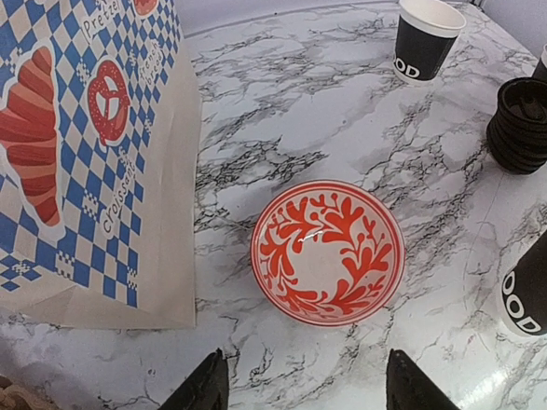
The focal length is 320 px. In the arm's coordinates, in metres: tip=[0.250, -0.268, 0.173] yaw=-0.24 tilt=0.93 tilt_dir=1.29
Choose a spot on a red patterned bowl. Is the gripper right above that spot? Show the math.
Red patterned bowl: at (328, 252)
Going straight down, the gripper lands at: (297, 364)
Offset right in the image ≈ 0.027 m
Offset up in the image ≈ 0.096 m
Image right, in the arm's axes = (cos(yaw), sin(yaw)) = (cos(-0.24), sin(-0.24)) = (0.971, -0.238)
Image up, in the arm's axes = (-sin(yaw), cos(yaw)) = (0.238, 0.971)
Move = offset right × image right + offset up × image up = 0.027 × (0.971, -0.238) + 0.096 × (0.238, 0.971) = (0.049, 0.087) m
Goal = tip + move = (0.250, -0.268) + (0.049, 0.087) = (0.299, -0.181) m
Length of the move = √(0.049² + 0.087²) = 0.100 m
Lined up (within 0.02 m)? 0.100 ≥ 0.02, so no
